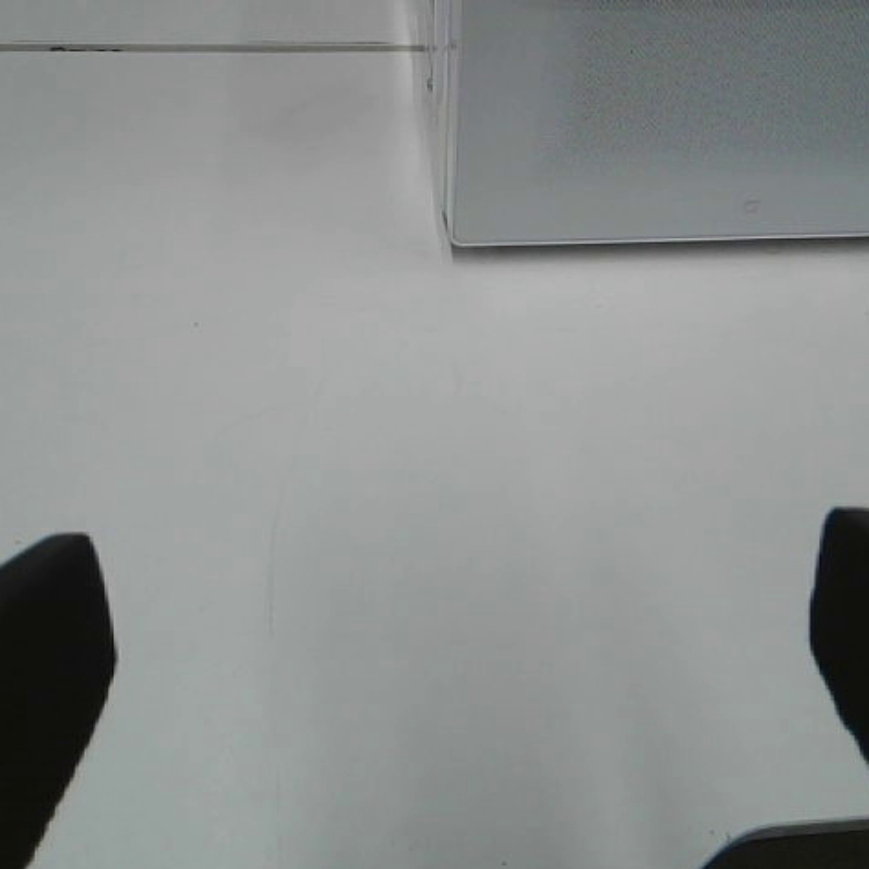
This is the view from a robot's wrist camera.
Input: depth of the spot at 743,120
Round it.
Output: 49 cm.
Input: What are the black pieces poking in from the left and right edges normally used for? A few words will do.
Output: gripping and holding things
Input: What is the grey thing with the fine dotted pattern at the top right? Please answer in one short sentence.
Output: It looks like a boxy grey object with a finely dotted panel, but I can't tell exactly what it is.
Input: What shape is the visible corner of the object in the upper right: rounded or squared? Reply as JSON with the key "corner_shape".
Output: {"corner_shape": "squared"}
Input: What left/right and up/down correction puts the spot at 743,120 dead ahead of the jaws? Round it.
Output: Right 15 cm, up 4 cm.
